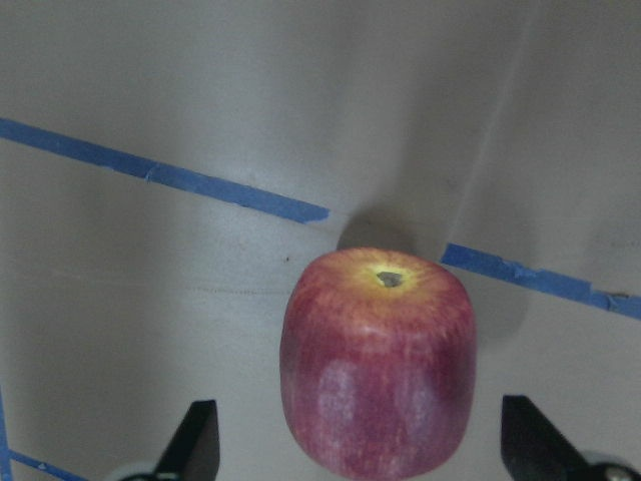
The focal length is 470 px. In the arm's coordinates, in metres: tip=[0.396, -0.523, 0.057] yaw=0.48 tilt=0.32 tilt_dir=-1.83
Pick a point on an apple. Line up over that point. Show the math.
Apple: at (379, 362)
Going straight down, the gripper lands at: (356, 408)
Offset right in the picture: about 0.008 m
Offset up in the picture: about 0.025 m
Picture right, in the arm's axes = (cos(yaw), sin(yaw)) = (cos(0.48), sin(0.48)) = (0.887, 0.462)
Picture up, in the arm's axes = (-sin(yaw), cos(yaw)) = (-0.462, 0.887)
Move = offset right * picture right + offset up * picture up = 0.008 * (0.887, 0.462) + 0.025 * (-0.462, 0.887) = (-0.004, 0.026) m
New position = tip + move = (0.396, -0.523) + (-0.004, 0.026) = (0.392, -0.497) m
Length of the move = sqrt((-0.004)^2 + 0.026^2) = 0.026 m
Already lined up (within 0.02 m)? 0.026 >= 0.02, so no
